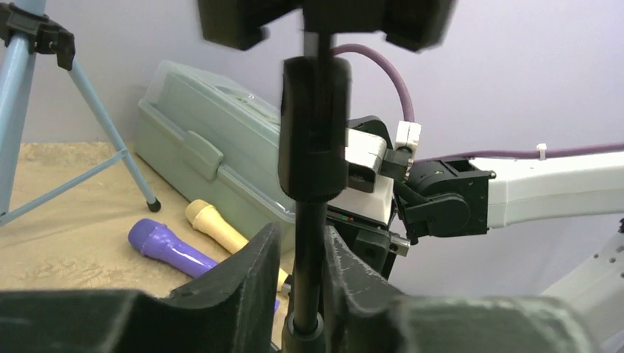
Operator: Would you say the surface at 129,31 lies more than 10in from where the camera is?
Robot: yes
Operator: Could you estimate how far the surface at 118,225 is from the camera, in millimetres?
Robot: approx. 477mm
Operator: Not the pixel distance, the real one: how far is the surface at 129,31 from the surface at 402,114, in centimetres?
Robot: approx. 55cm
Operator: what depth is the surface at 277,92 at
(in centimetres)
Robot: approx. 77cm
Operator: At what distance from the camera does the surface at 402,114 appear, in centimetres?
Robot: approx. 66cm
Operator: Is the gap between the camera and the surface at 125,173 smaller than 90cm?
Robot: yes
